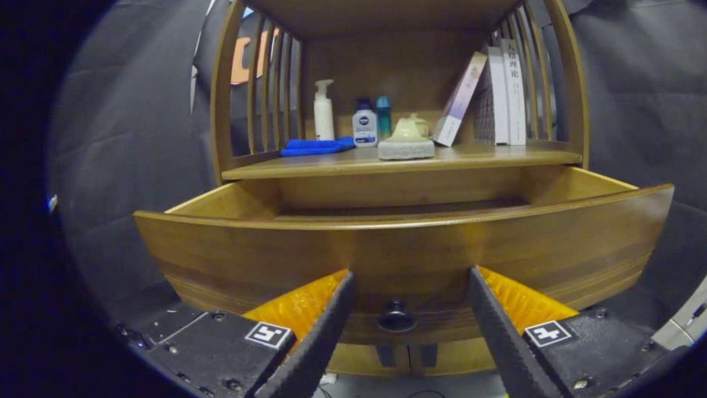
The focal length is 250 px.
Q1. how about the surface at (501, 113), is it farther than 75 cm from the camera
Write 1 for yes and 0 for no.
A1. 0

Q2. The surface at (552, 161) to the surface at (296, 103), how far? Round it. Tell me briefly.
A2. Approximately 60 cm.

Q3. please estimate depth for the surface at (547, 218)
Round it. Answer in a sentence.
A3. It's roughly 11 cm from the lens.

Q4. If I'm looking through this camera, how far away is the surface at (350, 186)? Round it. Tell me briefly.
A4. Close to 45 cm.

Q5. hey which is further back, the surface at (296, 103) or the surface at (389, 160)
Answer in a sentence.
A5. The surface at (296, 103), it's more distant.

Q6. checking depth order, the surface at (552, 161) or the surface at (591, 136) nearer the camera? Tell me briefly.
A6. The surface at (552, 161), I think.

